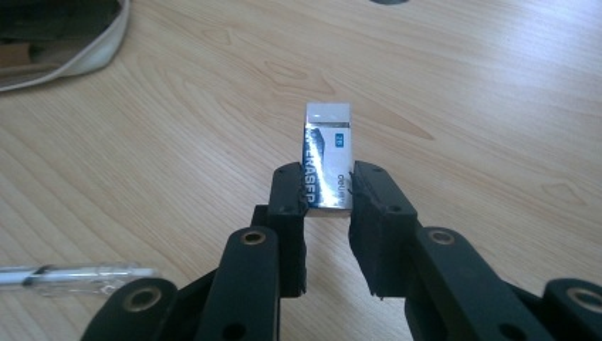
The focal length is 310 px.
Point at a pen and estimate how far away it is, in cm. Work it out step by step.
Location: (84, 279)
Edge pixels: (79, 265), (79, 293)
Apparent size = 293 - 265 = 28 px
True size ≈ 1.5 cm
Depth = focal length × true size / apparent size = 310 × 1.5 / 28 = 16.6 cm
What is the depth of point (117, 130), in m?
0.209
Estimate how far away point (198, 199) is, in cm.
18.0
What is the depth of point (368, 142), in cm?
19.4
